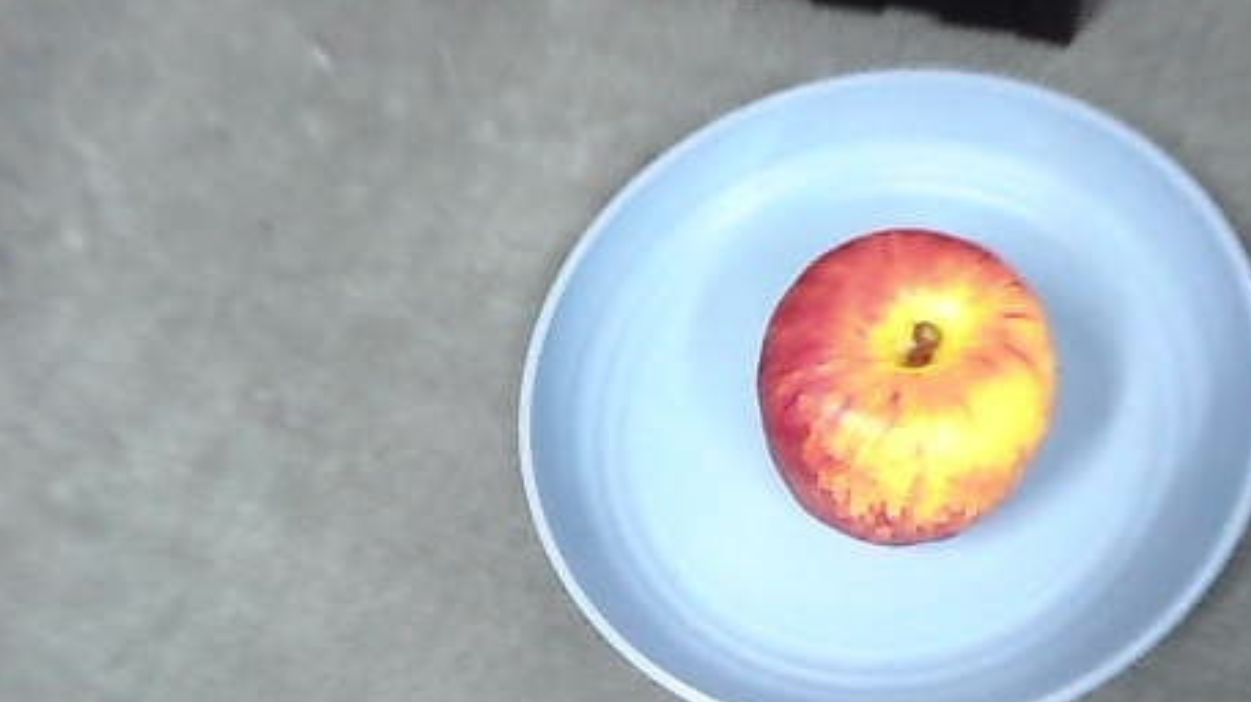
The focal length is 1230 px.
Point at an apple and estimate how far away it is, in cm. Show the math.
Location: (909, 366)
Edges: (906, 231), (906, 541)
Span in pixels = 541 - 231 = 310 px
Real span: about 7.5 cm
Distance = focal length * real span / span in pixels = 1230 * 7.5 / 310 = 29.8 cm
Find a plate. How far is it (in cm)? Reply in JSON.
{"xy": [799, 632], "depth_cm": 34.0}
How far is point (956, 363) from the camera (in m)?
0.284
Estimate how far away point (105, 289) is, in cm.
43.8
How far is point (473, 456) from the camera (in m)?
0.383
